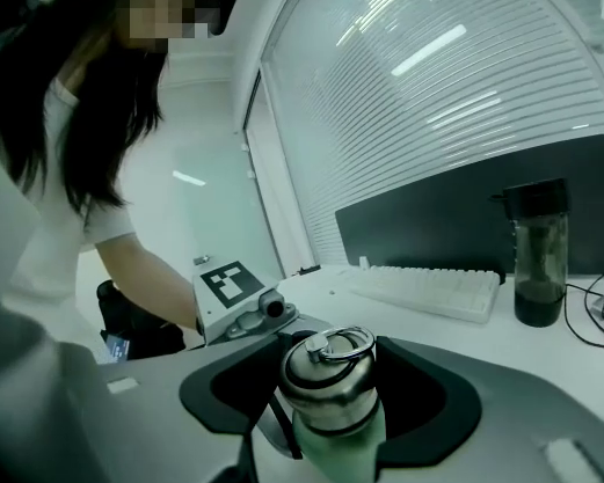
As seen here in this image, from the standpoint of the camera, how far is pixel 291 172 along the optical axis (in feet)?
3.49

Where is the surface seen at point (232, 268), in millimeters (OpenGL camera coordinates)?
(-79, -29, -193)

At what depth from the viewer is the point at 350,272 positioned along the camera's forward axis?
634 mm

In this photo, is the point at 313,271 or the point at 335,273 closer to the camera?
the point at 335,273

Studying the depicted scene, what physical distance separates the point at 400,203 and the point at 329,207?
412mm

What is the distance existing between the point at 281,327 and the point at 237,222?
1.80m

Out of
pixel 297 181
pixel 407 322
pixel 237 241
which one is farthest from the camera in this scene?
pixel 237 241

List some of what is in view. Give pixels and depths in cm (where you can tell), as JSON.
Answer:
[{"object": "wire ring", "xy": [340, 344]}, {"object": "lid", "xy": [327, 390], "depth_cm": 6.2}]

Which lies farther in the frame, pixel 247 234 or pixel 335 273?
pixel 247 234

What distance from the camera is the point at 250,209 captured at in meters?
1.87

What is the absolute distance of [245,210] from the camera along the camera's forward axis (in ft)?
6.09

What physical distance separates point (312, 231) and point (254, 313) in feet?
2.84

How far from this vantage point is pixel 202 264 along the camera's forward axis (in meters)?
1.70

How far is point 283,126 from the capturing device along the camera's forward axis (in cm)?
101.3

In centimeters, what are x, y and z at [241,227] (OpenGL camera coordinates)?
(-63.5, 14.9, -183.5)

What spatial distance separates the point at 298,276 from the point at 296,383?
2.679 feet

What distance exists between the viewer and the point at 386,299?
0.34 metres

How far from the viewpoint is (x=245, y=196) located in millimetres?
1859
